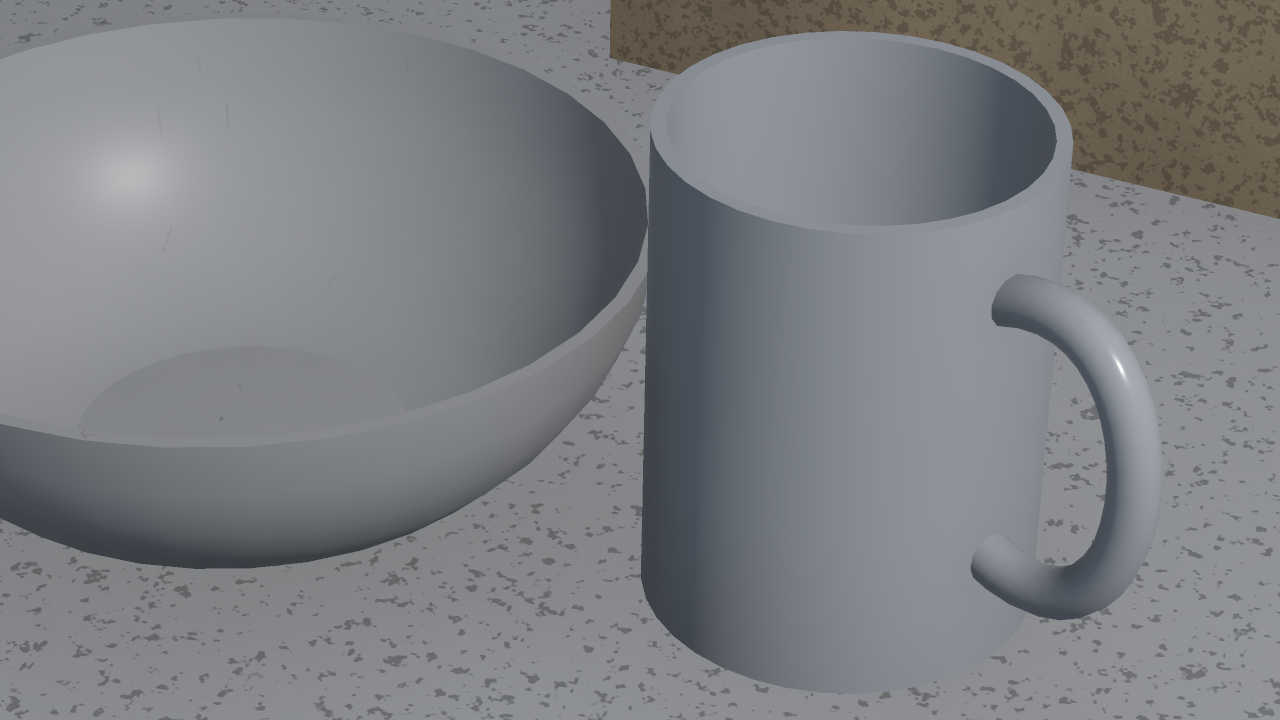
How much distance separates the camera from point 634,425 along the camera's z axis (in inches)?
30.16

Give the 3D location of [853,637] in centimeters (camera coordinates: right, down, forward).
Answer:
(4.0, 5.2, 68.2)

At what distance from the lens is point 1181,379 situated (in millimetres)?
785

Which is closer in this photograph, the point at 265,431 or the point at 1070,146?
the point at 1070,146

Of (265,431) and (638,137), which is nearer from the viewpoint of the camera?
(265,431)

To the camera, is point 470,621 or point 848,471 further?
point 470,621

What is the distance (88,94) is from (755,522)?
0.668 ft

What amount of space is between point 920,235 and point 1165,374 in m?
0.165

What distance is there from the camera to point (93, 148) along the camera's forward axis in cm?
79.2

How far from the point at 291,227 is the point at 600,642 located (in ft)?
0.477

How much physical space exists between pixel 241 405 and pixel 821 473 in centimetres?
15.4

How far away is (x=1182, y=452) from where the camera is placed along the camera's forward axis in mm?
761

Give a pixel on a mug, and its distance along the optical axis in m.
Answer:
(868, 364), 0.650 m

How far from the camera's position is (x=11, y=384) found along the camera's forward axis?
76.0 centimetres

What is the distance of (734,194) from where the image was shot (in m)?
0.708

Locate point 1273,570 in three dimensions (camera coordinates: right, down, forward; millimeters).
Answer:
(126, 42, 726)

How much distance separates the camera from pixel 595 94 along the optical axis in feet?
2.921

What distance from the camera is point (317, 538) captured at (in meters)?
0.680
